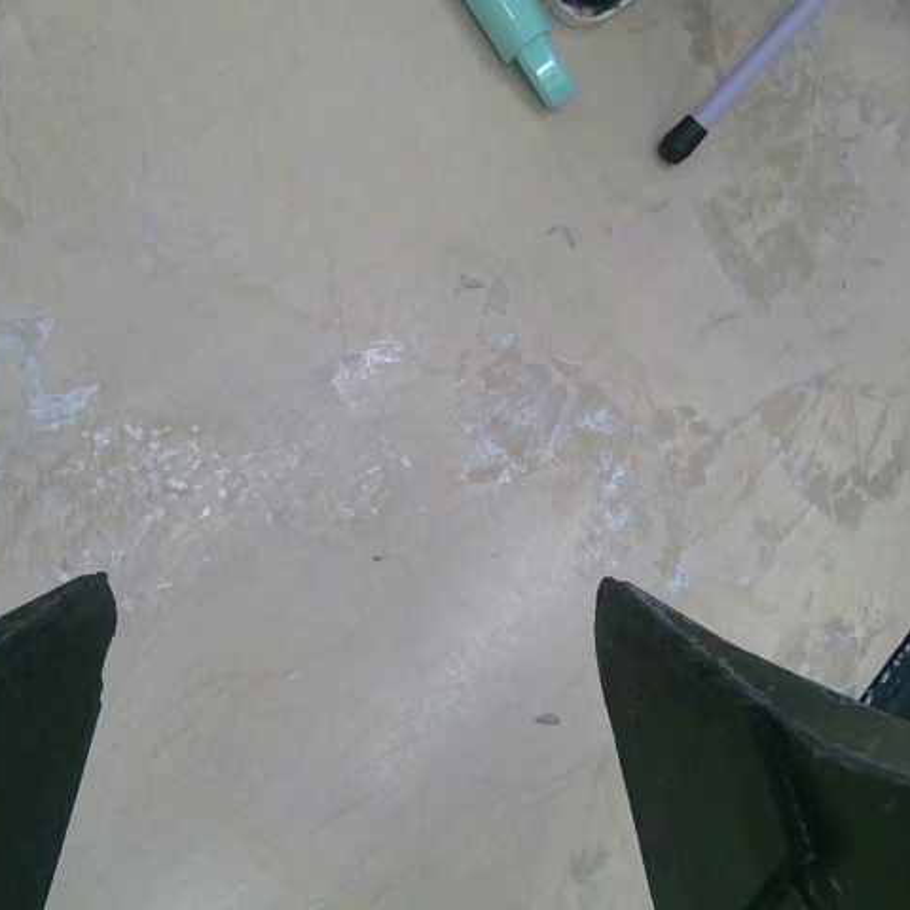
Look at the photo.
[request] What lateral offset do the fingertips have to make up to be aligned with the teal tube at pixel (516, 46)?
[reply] right by 7.6 cm
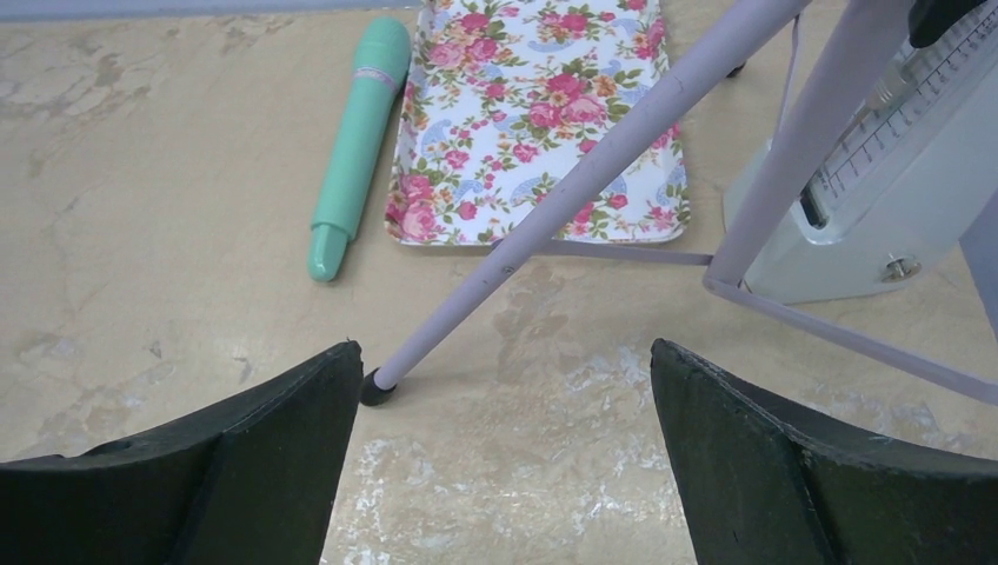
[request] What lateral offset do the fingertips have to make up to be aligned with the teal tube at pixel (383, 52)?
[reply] left by 9.8 cm
